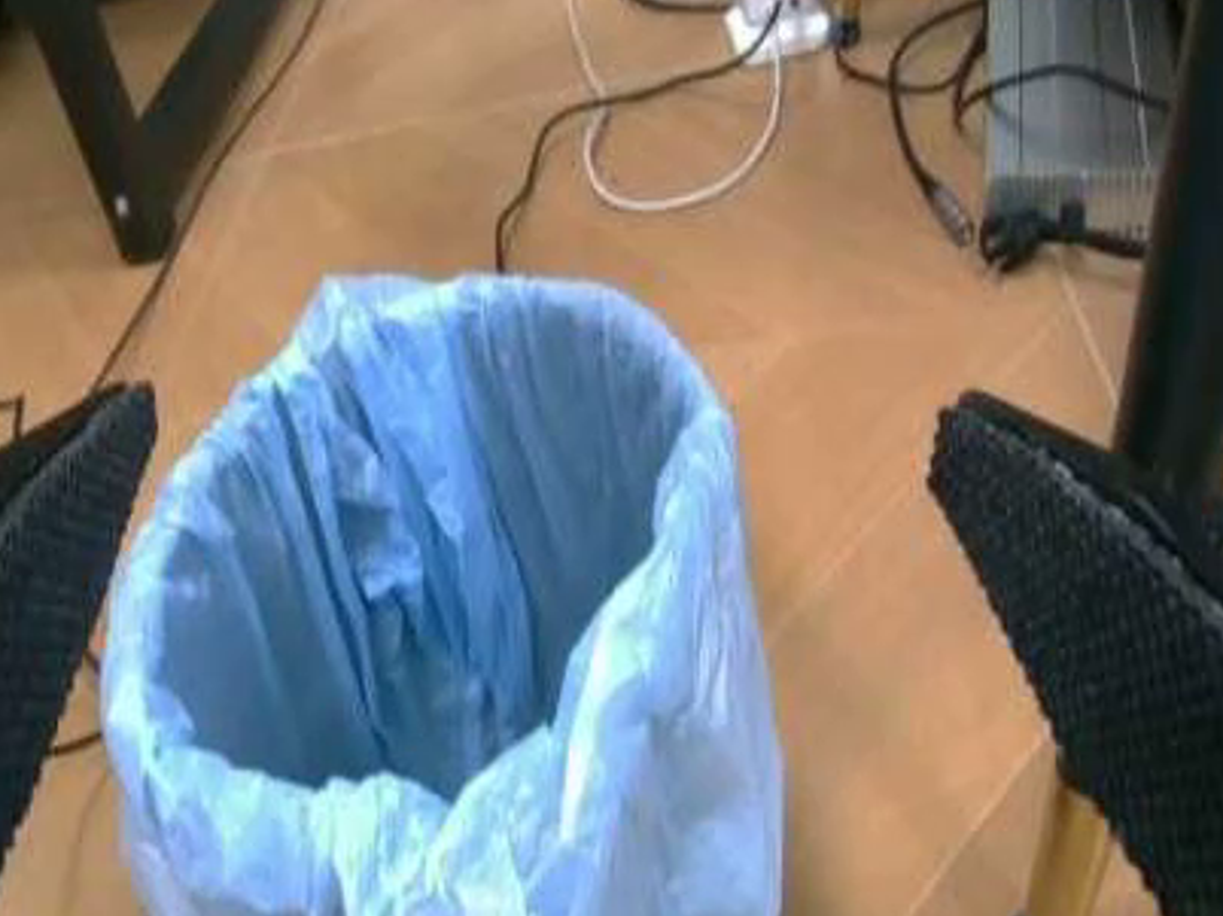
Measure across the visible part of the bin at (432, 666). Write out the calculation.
Physical span ≈ 23.7 cm
Edges: (101, 663), (768, 671)
Apparent span = √((768 - 101)² + (671 - 663)²) = 667 px
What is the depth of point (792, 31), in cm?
101.6
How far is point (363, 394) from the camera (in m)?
0.451
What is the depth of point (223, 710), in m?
0.411
